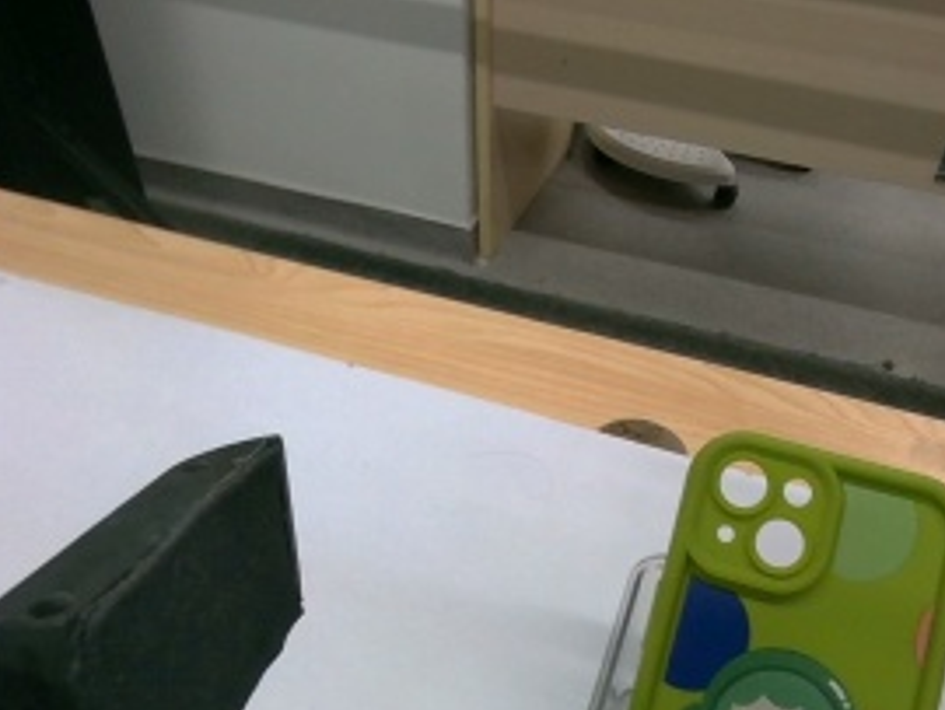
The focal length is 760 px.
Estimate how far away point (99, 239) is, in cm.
48.1
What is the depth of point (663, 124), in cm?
132.6
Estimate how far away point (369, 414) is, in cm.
35.7
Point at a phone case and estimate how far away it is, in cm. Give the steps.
Pixel: (813, 568)
Edges: (647, 626), (937, 696)
Size in the image = sqrt((937 - 647)**2 + (696 - 626)**2) = 298 px
True size ~ 7.5 cm
Depth = focal length * true size / size in the image = 760 * 7.5 / 298 = 19.1 cm
